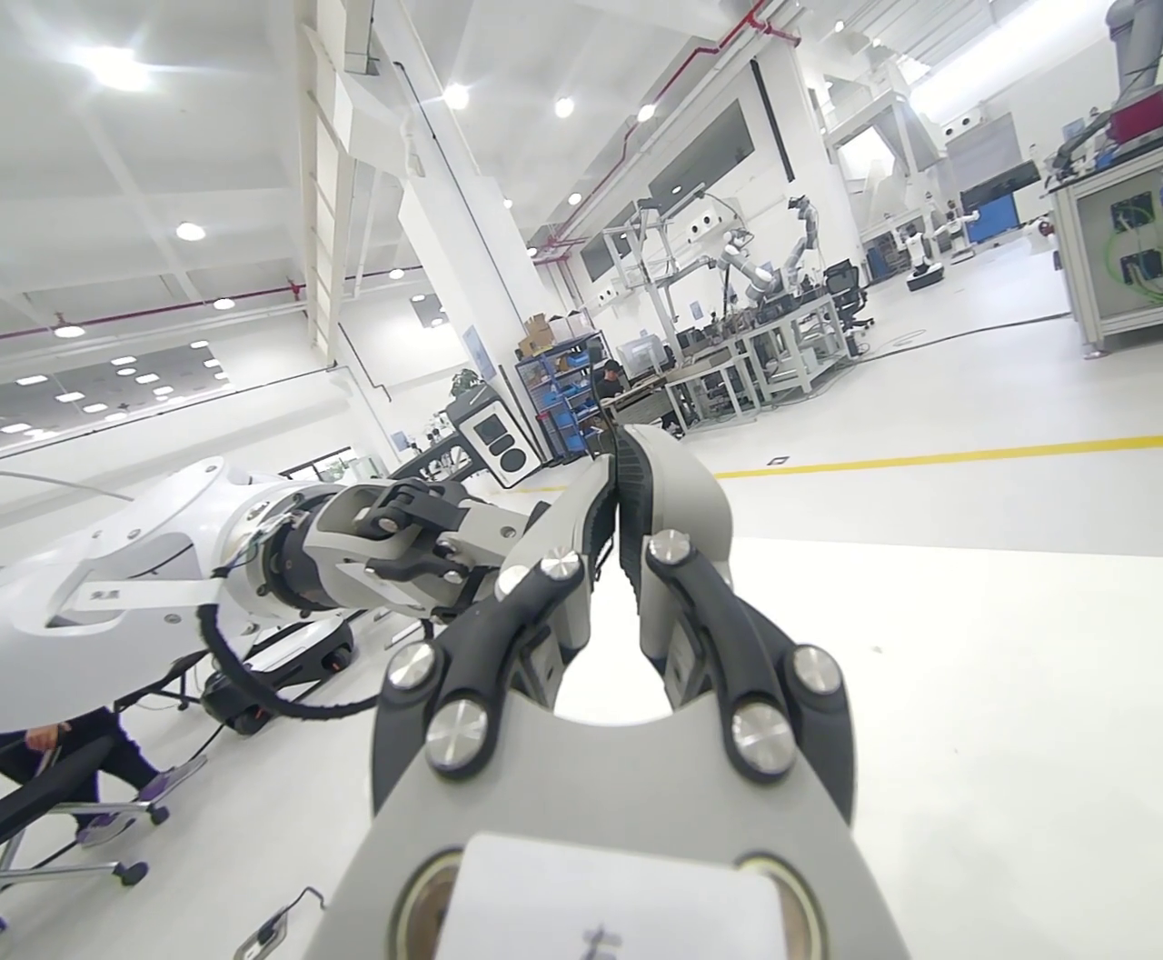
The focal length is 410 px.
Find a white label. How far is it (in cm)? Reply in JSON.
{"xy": [522, 898], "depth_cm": 4.5}
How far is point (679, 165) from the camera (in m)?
6.756
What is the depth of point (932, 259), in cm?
617.2
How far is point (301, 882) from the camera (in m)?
1.192
